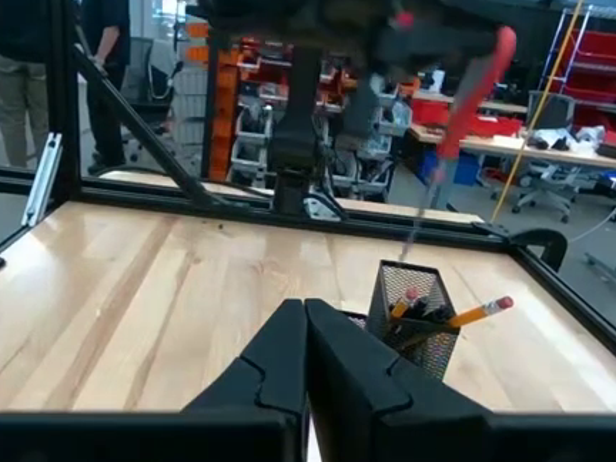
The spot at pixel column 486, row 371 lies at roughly 18.7 in from the camera.
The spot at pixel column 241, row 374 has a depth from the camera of 2.7 in.
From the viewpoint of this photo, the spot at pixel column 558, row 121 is 121.3 in away.
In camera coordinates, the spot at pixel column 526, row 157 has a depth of 87.6 in.
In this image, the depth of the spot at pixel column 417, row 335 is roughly 13.7 in.
